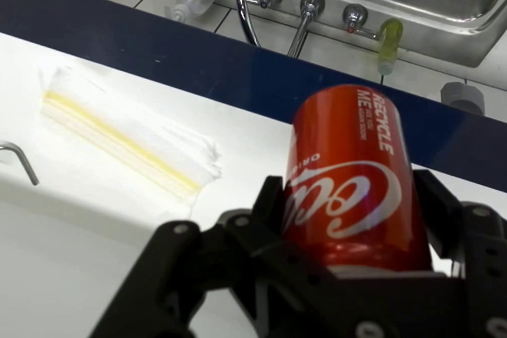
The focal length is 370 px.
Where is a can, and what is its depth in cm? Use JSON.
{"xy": [342, 125], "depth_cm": 15.7}
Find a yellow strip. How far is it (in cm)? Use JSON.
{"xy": [122, 140], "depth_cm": 32.1}
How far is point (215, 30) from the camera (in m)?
0.88
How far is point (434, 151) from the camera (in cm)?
26.0
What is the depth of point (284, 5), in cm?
89.4
